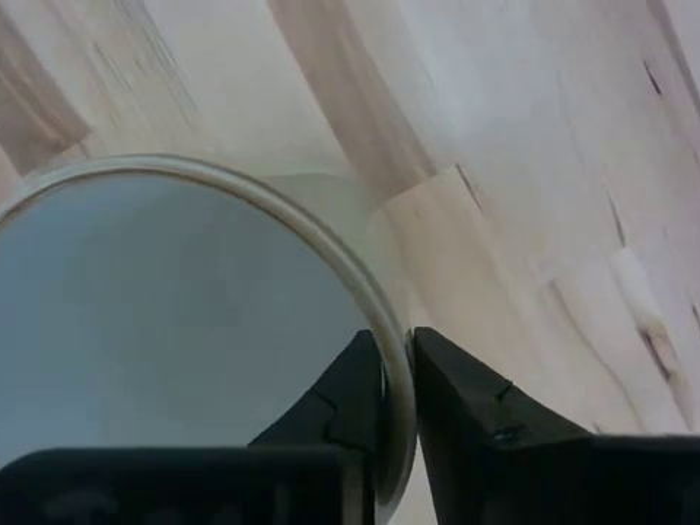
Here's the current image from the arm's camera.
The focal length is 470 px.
In this image, the depth of the surface at (444,185) is roughly 0.198 m.
Relative to the camera, the surface at (470,439) sits at a depth of 0.067 m.
Looking through the camera, the surface at (292,325) is about 0.112 m away.
Measured in 3D, the distance from the surface at (601,61) to the surface at (470,439) is 0.177 m.
